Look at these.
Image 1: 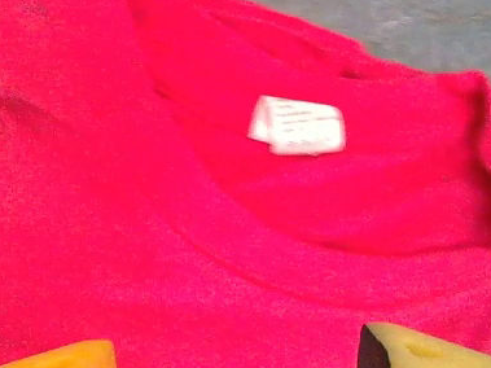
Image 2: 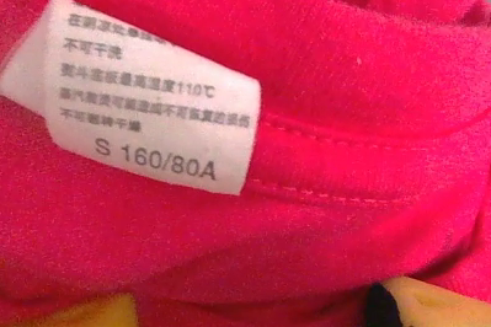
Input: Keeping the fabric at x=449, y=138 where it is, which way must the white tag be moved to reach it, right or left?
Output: right
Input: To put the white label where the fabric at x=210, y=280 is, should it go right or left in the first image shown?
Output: left
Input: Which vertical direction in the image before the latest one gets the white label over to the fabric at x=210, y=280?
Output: down
